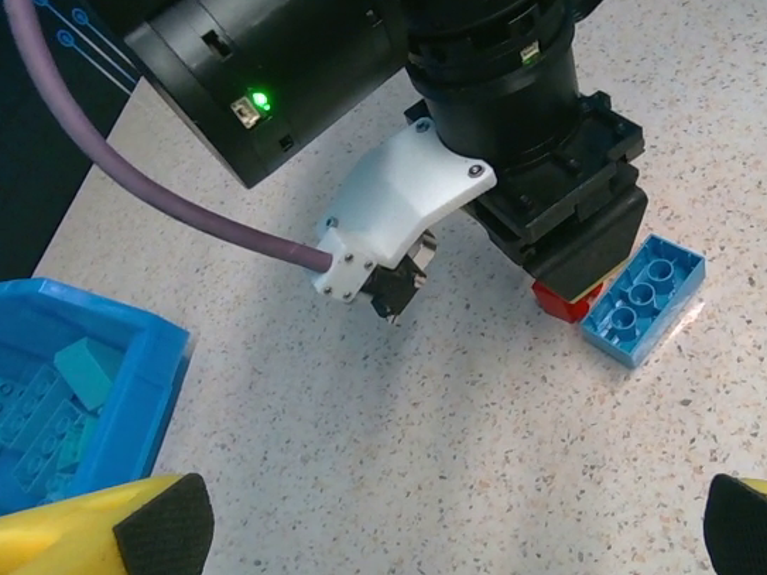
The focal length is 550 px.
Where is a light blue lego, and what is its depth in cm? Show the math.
Pixel: (646, 298)
Endpoints: (604, 351), (684, 248)
Span in pixels = √((684 − 604)² + (351 − 248)²) = 130 px
True span ≈ 6.6 cm
Depth = focal length × true span ÷ span in pixels = 550 × 6.6 ÷ 130 = 27.9 cm
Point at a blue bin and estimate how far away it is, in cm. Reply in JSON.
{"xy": [44, 314], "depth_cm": 37.6}
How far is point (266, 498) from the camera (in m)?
0.339
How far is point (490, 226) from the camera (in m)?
0.218
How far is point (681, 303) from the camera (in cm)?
28.3
